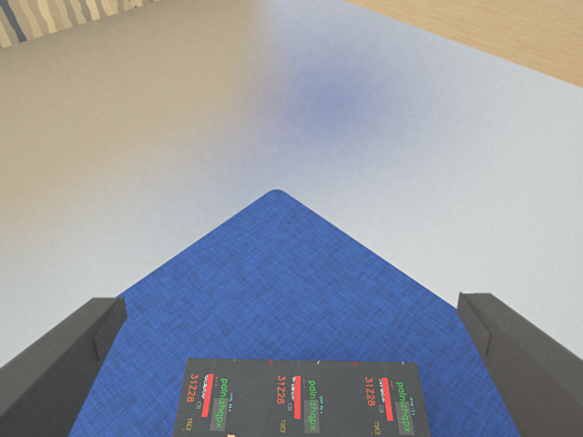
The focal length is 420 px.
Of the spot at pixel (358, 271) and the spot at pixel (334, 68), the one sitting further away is the spot at pixel (334, 68).
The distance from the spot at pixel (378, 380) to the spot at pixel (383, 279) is 16 cm.
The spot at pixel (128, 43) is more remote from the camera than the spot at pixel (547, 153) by 23 cm.
